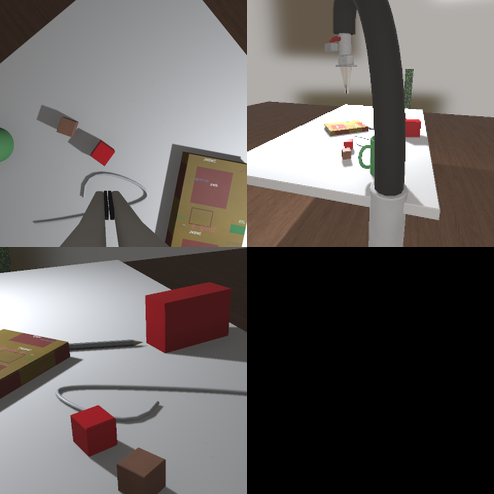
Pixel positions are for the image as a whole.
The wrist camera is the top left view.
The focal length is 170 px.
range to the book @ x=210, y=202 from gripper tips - 281 mm.
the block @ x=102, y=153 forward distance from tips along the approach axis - 174 mm.
